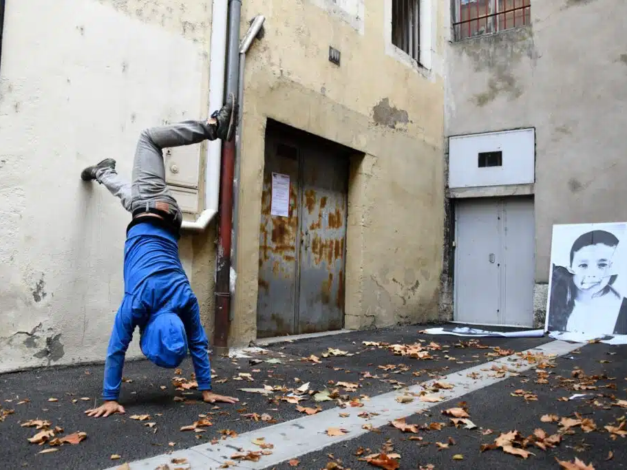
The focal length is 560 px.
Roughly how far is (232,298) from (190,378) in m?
1.38

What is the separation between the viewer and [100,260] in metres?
5.10

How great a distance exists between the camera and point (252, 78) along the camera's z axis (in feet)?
21.1

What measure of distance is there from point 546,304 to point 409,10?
5544 mm

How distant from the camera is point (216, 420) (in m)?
3.56

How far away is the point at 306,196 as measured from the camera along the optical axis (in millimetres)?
7750

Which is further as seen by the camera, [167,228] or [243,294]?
[243,294]

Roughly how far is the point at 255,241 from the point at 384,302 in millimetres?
2912

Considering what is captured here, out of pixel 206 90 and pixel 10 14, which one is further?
pixel 206 90

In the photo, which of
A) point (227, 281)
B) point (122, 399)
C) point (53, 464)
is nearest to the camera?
point (53, 464)

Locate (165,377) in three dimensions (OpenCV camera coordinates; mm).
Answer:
(-1261, 1213, 4726)

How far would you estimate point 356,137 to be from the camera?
8102mm

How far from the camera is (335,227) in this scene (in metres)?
8.22

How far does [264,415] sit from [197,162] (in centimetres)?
305

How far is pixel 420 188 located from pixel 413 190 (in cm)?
20

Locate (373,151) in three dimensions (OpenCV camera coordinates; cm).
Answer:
(90, -125, 842)

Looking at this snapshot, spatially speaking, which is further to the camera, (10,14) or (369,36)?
(369,36)

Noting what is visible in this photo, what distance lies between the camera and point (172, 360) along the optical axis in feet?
11.6

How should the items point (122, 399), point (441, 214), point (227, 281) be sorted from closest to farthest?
point (122, 399) → point (227, 281) → point (441, 214)

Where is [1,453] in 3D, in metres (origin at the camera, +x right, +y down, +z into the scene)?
(-1.62, 1.14, 2.86)

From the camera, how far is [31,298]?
460cm

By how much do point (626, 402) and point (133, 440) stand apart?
3.53 meters

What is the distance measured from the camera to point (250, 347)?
20.5 ft
